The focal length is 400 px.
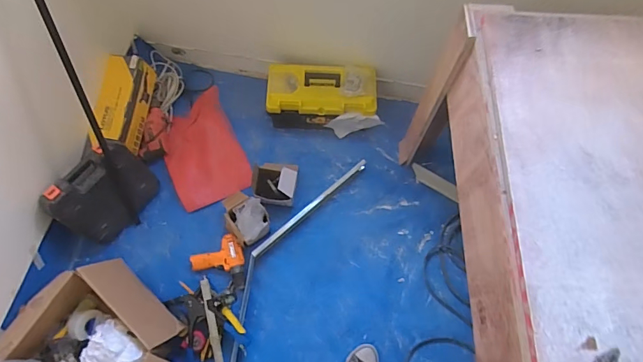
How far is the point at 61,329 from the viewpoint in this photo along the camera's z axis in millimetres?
1191

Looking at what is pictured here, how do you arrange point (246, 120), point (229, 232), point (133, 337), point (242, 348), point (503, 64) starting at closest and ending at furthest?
point (503, 64)
point (133, 337)
point (242, 348)
point (229, 232)
point (246, 120)

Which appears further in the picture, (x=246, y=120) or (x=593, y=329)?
(x=246, y=120)

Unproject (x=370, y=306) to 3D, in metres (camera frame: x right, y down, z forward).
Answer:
(0.163, 0.418, 1.331)

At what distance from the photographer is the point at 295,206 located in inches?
56.27

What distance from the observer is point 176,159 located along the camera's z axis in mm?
1458

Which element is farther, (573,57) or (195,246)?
(195,246)

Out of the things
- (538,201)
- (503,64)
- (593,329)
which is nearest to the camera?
(593,329)

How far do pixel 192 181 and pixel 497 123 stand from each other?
3.428 ft

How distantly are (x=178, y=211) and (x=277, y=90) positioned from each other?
21.64 inches

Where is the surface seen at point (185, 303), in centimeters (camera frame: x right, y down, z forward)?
(-43.7, 39.4, 128.8)

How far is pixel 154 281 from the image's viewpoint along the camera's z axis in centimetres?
133.8

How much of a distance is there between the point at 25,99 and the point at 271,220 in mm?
792

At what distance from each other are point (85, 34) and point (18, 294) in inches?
32.60

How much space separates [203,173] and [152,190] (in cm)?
18.3

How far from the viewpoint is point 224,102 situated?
1.568 metres

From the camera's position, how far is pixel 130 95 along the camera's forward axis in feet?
4.505

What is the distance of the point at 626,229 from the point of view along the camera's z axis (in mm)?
721

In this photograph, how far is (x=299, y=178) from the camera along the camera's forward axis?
4.846 feet

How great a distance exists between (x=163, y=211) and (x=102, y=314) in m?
0.376

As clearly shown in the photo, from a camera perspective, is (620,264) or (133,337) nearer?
(620,264)

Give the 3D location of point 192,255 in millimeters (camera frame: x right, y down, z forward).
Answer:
(-426, 246, 1323)

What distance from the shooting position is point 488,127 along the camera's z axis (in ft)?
2.699
